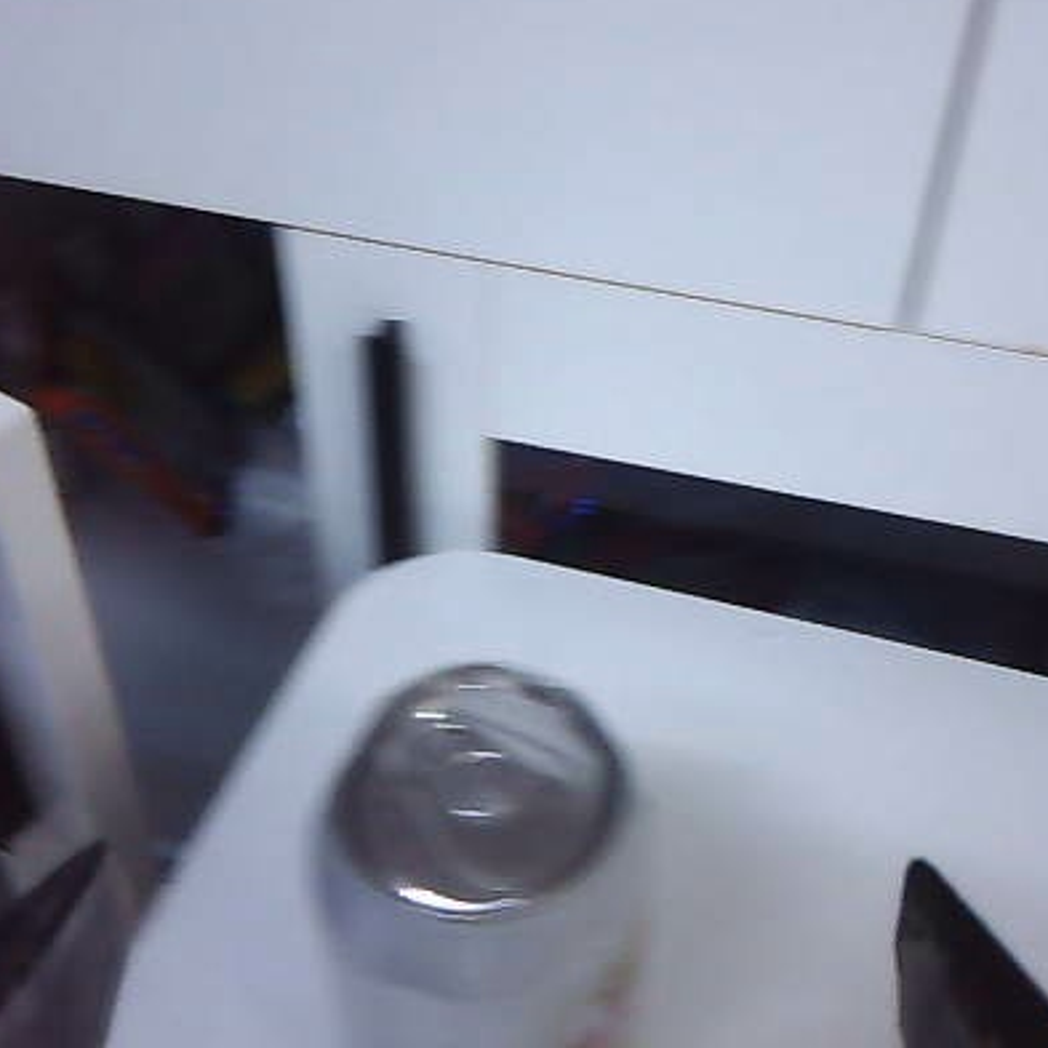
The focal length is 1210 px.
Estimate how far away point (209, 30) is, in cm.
35.4
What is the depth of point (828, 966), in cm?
32.0
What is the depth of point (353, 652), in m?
0.394
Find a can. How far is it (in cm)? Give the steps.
Pixel: (481, 873)
Edges: (321, 855), (638, 855)
Span in the image = 638 - 321 = 317 px
Real span ~ 5.5 cm
Depth = focal length * real span / span in the image = 1210 * 5.5 / 317 = 21.0 cm
